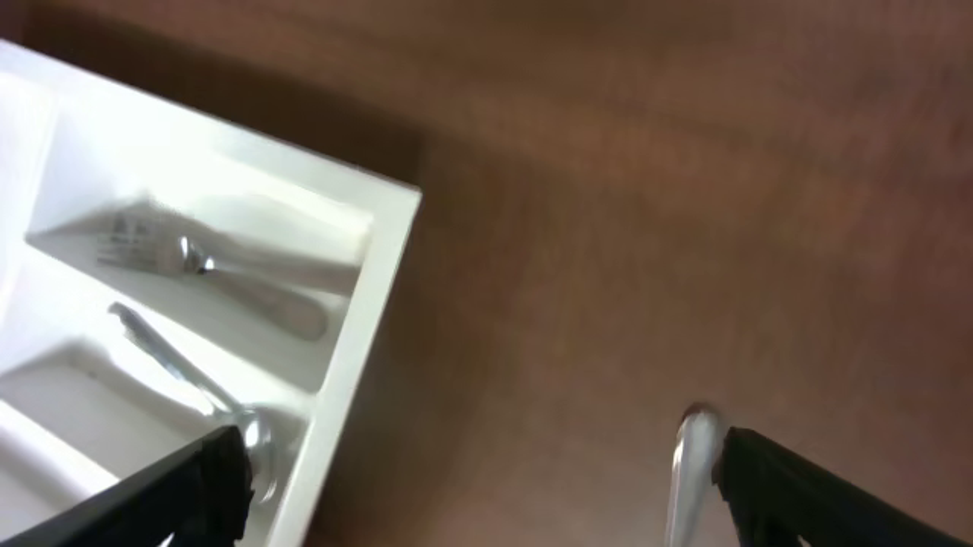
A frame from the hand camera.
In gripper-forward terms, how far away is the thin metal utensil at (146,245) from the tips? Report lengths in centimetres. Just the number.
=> 23.4
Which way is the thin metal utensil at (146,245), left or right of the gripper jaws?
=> left
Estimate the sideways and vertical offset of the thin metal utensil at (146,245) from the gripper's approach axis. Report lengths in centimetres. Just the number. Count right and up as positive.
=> (-22.8, -5.0)
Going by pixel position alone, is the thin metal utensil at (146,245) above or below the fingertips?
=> above
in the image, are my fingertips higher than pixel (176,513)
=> yes
